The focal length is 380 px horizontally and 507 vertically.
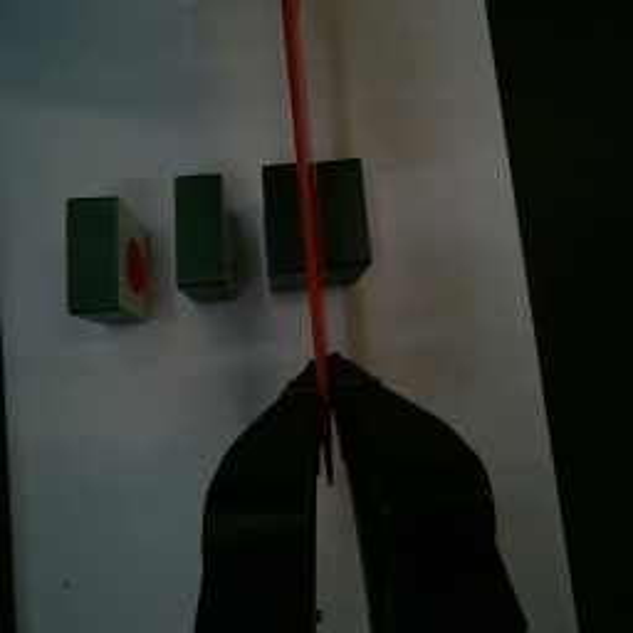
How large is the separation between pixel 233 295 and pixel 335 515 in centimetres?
9.1

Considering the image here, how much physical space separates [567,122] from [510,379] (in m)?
0.110

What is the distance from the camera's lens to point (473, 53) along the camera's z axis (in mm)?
206

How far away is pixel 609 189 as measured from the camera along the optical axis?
0.200 metres

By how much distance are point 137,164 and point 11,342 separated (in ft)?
0.288

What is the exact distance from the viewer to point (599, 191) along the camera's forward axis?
200 mm

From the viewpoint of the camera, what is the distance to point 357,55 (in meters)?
0.203

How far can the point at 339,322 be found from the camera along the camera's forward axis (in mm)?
187

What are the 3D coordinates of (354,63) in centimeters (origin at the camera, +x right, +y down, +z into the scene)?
(1.9, -10.2, 20.3)

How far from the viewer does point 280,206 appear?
15.1 centimetres

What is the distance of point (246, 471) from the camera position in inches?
3.04

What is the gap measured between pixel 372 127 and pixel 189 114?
0.312 feet

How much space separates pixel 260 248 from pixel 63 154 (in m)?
0.108

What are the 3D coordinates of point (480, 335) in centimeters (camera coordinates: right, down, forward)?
(8.1, 0.6, 18.9)

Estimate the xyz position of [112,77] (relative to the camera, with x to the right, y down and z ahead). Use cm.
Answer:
(-10.8, -9.4, 19.7)

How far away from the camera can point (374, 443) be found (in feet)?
0.278

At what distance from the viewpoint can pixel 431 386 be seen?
0.186 metres

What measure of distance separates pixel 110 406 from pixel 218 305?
2.45 inches
